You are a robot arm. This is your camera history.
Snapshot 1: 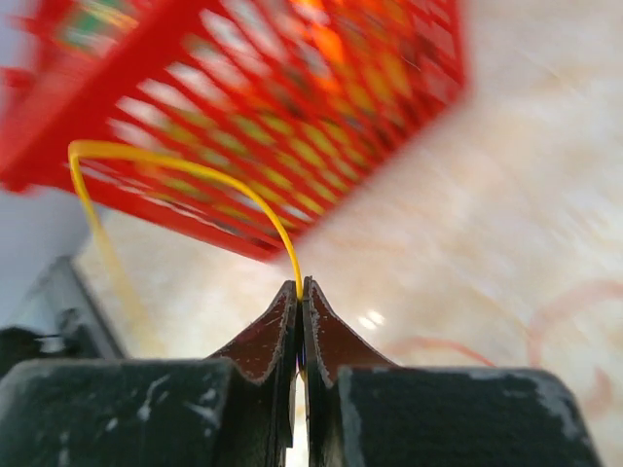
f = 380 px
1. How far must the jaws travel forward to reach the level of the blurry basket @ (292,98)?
Moving straight along its axis, the tool tip reaches the level of the blurry basket @ (292,98) after 15.7 cm.
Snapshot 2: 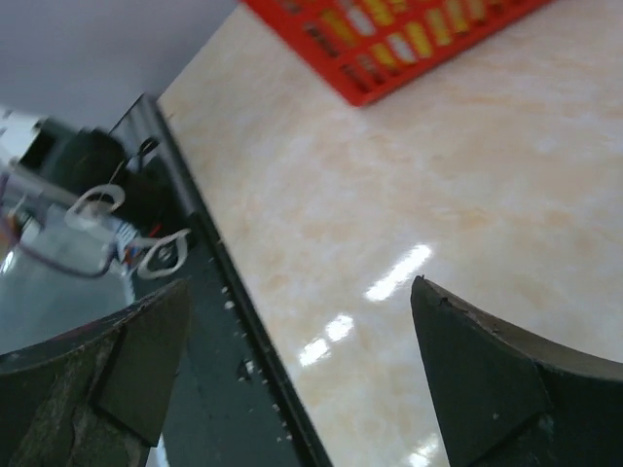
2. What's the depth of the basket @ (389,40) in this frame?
The distance from the camera to the basket @ (389,40) is 28.9 cm.
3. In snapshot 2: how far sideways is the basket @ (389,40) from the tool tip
For the fingers to line up with the basket @ (389,40), the hand should shift 6.4 cm right.
